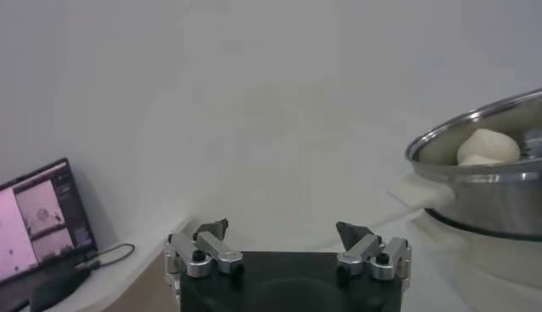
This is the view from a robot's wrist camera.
The 3D distance between the surface at (284, 221) and the surface at (283, 233) comes to 3.2 centimetres.
The surface at (283, 233) appears at a camera distance of 71.8 centimetres.
The depth of the surface at (13, 151) is 77.5 centimetres.
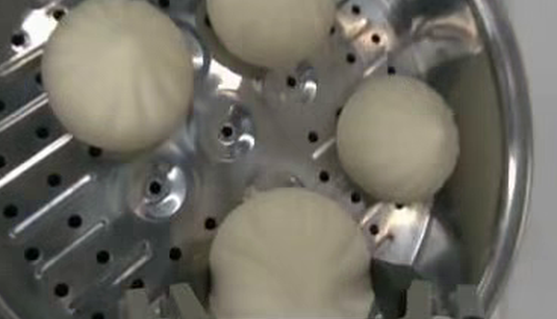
The 3D distance between the surface at (547, 159) and the surface at (308, 29) comes to 33.3 centimetres.
The surface at (308, 29) appears at a camera distance of 27.0 centimetres.
The depth of the surface at (120, 162) is 25.8 centimetres.
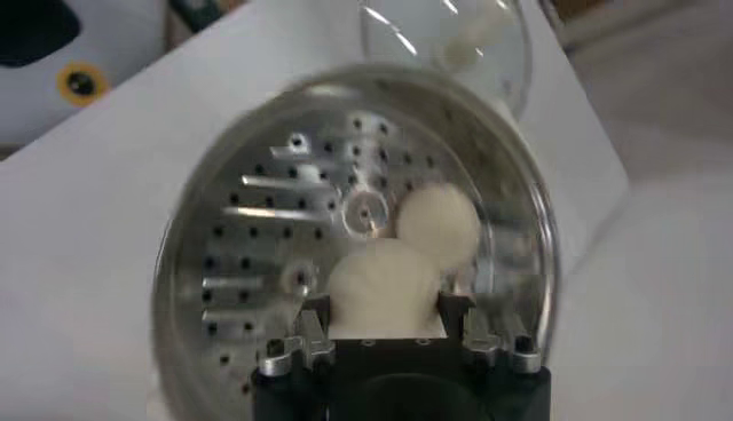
The 3D distance between the surface at (624, 42) and the surface at (207, 388) comes to 137.8 centimetres.
The surface at (343, 55) appears at a camera distance of 46.5 centimetres.
The depth of the surface at (357, 172) is 31.0 centimetres.
